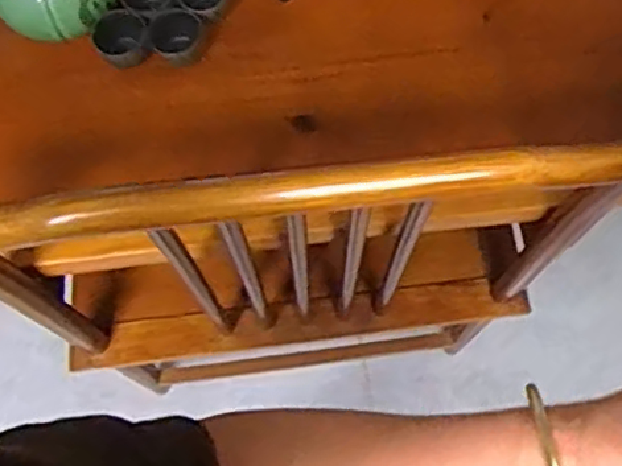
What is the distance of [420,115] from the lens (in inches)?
31.15

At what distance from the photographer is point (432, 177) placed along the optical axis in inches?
20.68

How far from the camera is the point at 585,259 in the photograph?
136.3cm

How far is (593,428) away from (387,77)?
20.95 inches

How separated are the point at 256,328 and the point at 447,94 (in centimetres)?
41.7

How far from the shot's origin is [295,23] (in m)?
0.820

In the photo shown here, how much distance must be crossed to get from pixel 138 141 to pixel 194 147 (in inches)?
2.71

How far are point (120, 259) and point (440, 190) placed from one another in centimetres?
37.8

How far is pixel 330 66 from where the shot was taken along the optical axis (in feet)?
2.641

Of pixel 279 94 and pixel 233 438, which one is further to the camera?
pixel 279 94

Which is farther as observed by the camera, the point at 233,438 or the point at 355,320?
the point at 355,320

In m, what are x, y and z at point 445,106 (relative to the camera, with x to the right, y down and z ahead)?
(0.146, -0.138, 0.795)

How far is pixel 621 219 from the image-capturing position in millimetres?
1321

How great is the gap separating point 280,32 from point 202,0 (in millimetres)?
96

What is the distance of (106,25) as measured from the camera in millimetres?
791

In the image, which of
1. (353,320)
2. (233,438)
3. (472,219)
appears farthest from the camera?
(353,320)

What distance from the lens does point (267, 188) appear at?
51.2 centimetres

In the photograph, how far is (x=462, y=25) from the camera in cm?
81.7

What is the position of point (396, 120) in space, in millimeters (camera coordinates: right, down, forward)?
(92, -121, 789)

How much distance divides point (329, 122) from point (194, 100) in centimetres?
14.6

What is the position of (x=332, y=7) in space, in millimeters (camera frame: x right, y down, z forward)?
(24, -259, 832)

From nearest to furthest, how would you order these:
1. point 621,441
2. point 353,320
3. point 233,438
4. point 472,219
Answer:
1. point 621,441
2. point 233,438
3. point 472,219
4. point 353,320
